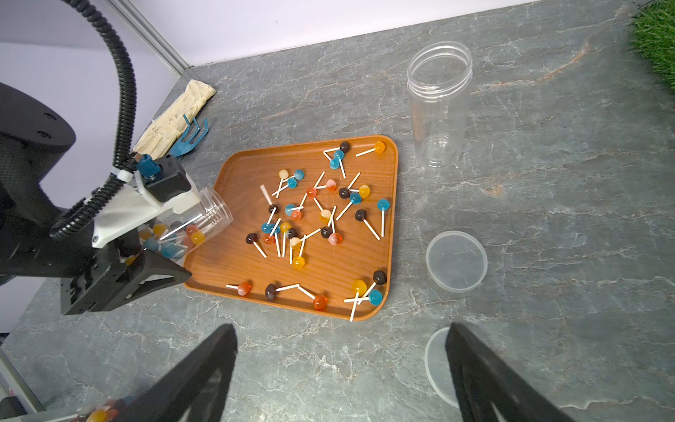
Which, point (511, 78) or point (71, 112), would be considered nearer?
point (511, 78)

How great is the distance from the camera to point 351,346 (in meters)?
0.24

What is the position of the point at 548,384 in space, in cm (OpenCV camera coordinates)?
(16.3, 13.1, 18.5)

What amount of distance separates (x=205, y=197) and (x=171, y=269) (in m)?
0.08

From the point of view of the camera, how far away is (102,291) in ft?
0.69

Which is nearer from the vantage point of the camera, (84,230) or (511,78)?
(84,230)

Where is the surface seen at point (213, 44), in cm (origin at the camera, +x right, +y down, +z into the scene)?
(-33.9, -40.2, 63.6)

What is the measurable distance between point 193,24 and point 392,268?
73.3 centimetres

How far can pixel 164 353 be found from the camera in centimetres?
31.5

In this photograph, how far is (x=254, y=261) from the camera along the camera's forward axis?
0.32 m

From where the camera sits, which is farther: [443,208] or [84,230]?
[443,208]

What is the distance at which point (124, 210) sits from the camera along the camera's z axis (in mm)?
208

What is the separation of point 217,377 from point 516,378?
0.313 feet

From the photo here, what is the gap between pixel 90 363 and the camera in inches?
13.87

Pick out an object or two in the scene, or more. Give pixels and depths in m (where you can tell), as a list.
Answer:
- orange tray (238, 269): 0.325 m
- empty upright jar (438, 106): 0.209 m
- clear plastic jar (197, 222)

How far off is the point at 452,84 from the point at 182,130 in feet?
1.88

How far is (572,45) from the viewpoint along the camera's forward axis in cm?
29.9

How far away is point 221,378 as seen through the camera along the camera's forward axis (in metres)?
0.09
